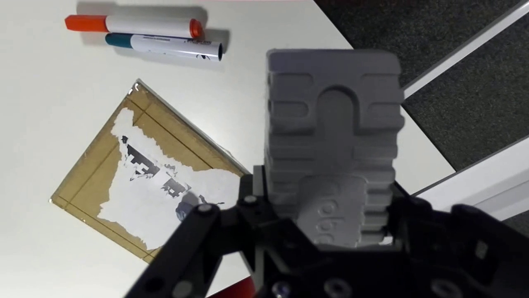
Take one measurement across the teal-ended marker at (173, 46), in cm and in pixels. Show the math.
True size ≈ 12.4 cm
Edge pixels: (105, 38), (222, 52)
Size in pixels = √((222 − 105)² + (52 − 38)²) = 118 px
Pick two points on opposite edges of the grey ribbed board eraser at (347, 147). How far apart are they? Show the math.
True size ≈ 5.7 cm
Edge pixels: (265, 146), (396, 149)
Size in pixels = √((396 − 265)² + (149 − 146)²) = 131 px
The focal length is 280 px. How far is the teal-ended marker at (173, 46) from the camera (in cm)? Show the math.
Depth = focal length × true size ÷ size in pixels = 280 × 12.4 ÷ 118 = 29.4 cm
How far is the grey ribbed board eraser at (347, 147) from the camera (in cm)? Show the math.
Depth = focal length × true size ÷ size in pixels = 280 × 5.7 ÷ 131 = 12.2 cm
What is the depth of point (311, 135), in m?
0.122
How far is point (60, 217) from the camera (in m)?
0.485
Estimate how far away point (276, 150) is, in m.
0.123
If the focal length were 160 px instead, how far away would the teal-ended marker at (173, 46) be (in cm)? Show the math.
Depth = focal length × true size ÷ size in pixels = 160 × 12.4 ÷ 118 = 16.8 cm
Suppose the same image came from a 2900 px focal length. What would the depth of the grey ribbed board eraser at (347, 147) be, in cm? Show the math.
Depth = focal length × true size ÷ size in pixels = 2900 × 5.7 ÷ 131 = 126.2 cm
